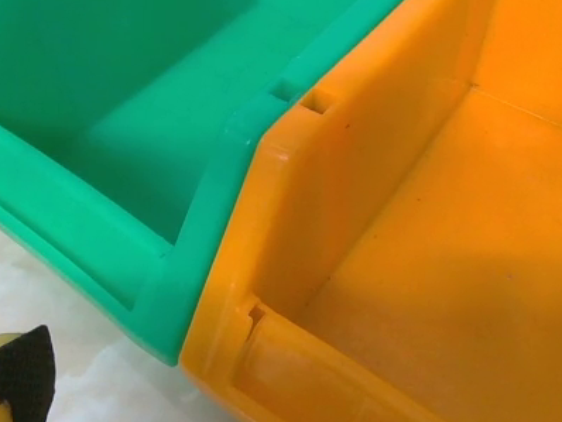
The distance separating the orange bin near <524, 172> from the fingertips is 0.15 m.
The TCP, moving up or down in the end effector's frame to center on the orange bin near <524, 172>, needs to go 0.03 m down.
